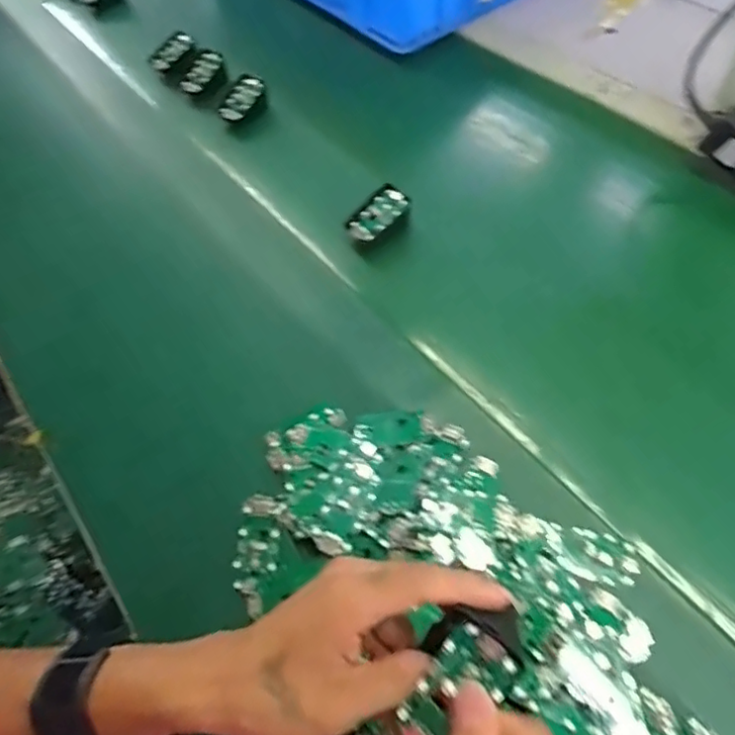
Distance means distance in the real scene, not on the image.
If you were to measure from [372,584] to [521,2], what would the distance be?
886mm

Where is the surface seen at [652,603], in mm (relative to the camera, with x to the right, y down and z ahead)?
(194, 154, 404)

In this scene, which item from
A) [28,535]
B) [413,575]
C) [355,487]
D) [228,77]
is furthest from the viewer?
[28,535]

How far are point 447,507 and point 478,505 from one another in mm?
23

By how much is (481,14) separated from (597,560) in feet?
2.518

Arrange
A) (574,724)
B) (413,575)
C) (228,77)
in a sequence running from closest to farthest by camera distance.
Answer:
1. (413,575)
2. (574,724)
3. (228,77)

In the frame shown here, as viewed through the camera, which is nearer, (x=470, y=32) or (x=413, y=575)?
(x=413, y=575)

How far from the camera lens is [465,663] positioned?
0.292 m

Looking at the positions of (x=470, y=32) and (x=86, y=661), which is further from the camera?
(x=470, y=32)

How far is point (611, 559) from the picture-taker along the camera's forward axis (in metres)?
0.417

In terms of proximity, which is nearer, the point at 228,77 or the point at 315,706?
the point at 315,706

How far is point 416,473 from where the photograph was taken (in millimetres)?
452

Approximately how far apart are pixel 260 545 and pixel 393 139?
609 mm

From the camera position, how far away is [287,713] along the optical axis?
0.298 metres

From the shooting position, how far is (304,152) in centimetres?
80.0

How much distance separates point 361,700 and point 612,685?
17.9 cm

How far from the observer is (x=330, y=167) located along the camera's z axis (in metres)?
0.813

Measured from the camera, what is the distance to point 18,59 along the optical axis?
1.041 m

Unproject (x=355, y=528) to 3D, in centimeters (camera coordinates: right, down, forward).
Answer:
(-0.6, 11.1, 43.8)

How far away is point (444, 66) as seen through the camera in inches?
30.90

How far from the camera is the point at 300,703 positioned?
0.297 meters

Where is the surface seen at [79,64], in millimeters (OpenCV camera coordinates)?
(-595, -635, 1122)

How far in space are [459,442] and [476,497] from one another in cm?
4.3
